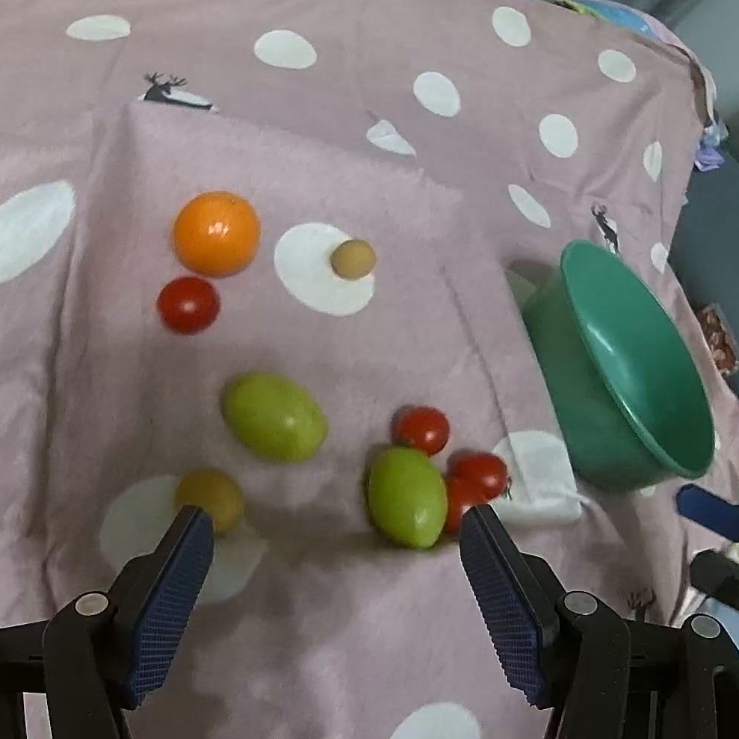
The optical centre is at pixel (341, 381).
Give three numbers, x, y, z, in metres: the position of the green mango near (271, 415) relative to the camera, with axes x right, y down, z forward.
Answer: [-0.029, 0.010, 0.191]
